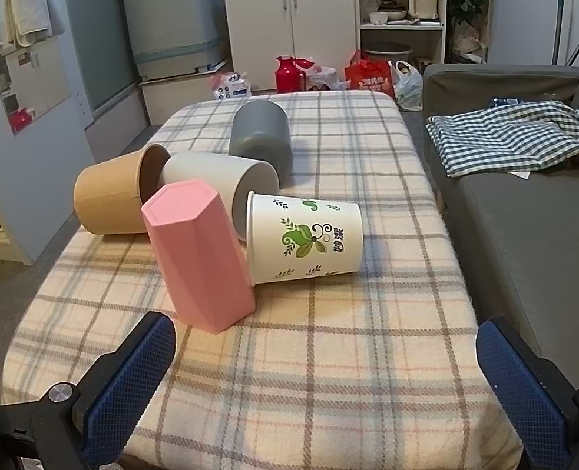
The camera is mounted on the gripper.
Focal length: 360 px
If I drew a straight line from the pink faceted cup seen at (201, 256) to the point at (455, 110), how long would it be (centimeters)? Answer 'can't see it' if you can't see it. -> It's about 99.3 centimeters.
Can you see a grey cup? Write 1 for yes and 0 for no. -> 1
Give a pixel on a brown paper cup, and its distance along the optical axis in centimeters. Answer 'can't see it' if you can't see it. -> (116, 200), 30.2 centimeters
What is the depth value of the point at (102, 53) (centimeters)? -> The depth is 151.9 centimeters.
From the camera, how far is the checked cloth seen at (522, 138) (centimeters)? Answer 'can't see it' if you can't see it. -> Somewhere near 73.1 centimeters.
